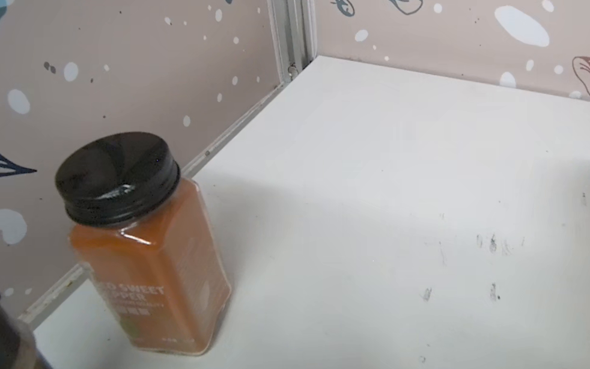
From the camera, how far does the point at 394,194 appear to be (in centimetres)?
30.1

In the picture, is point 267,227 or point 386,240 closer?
point 386,240

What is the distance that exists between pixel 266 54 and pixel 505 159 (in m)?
0.316

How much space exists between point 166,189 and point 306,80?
0.296 meters

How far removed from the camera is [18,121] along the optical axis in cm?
30.1

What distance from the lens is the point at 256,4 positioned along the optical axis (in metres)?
0.473

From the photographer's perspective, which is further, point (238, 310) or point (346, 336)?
point (238, 310)

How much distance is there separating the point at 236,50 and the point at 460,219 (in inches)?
12.15

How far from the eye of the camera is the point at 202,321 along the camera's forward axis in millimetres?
223

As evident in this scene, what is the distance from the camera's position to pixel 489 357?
0.660 ft

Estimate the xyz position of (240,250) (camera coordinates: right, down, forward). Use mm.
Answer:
(-32, 41, 283)

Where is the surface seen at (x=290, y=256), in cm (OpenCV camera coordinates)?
(0.0, 4.4, 27.4)

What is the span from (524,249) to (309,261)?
0.142 metres

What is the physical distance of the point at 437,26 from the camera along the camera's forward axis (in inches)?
17.39

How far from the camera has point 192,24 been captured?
0.402 metres

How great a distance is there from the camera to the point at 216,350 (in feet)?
0.770

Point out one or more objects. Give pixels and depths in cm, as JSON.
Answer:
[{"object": "orange-filled jar", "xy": [153, 262], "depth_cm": 18.8}]
